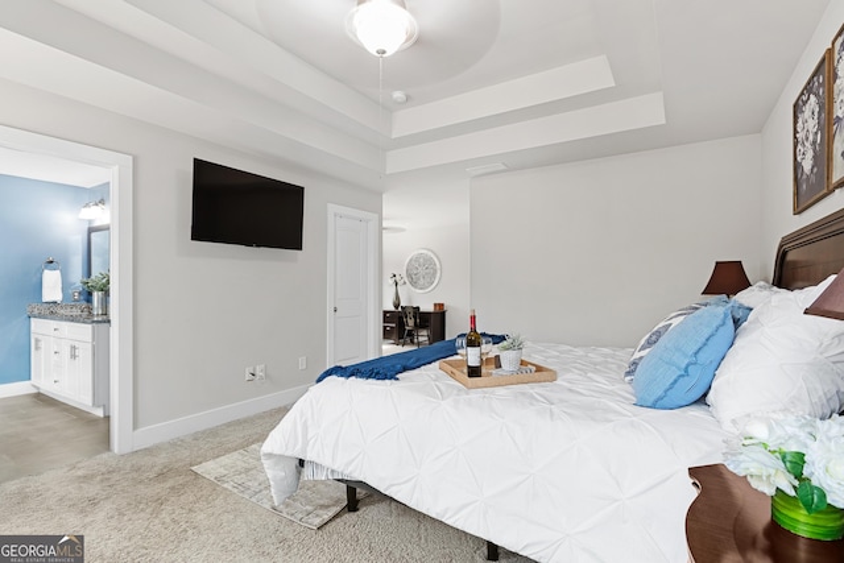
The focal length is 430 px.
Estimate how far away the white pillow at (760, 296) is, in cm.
215.5
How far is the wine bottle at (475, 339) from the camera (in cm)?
199.6
